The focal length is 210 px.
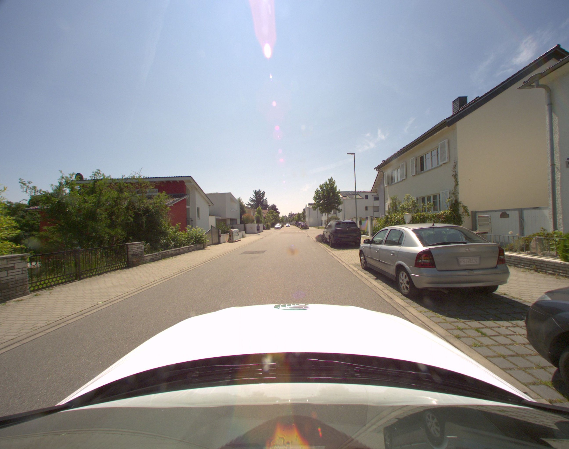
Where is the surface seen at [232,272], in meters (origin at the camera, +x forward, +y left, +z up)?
(7.13, 1.87, -1.63)

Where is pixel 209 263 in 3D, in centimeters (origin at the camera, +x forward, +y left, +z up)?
(931, 344, -174)

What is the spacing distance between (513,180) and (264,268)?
1427 centimetres

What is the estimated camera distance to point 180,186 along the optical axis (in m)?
21.5

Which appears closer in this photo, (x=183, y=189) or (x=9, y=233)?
(x=9, y=233)

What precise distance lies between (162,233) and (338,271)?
9.72m

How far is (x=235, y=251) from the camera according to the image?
13.6 metres

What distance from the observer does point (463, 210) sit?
11603mm

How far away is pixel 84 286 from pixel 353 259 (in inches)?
341

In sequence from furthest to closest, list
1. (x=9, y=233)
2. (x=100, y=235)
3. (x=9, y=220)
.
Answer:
(x=100, y=235) → (x=9, y=233) → (x=9, y=220)

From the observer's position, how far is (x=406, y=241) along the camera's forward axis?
439cm

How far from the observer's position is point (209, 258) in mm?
10774

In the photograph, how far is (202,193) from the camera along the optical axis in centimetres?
2386

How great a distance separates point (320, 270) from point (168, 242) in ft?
30.0

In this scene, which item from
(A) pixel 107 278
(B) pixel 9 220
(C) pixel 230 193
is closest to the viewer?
(B) pixel 9 220

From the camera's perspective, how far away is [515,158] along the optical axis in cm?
1160

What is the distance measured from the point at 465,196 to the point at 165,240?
53.3ft

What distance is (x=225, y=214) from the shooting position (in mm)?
34407

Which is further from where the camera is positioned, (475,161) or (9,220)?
(475,161)

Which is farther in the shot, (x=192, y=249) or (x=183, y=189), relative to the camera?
(x=183, y=189)

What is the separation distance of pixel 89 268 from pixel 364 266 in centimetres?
952

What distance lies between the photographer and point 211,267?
330 inches

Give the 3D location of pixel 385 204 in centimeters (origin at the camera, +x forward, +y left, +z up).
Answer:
(2083, -949, 184)
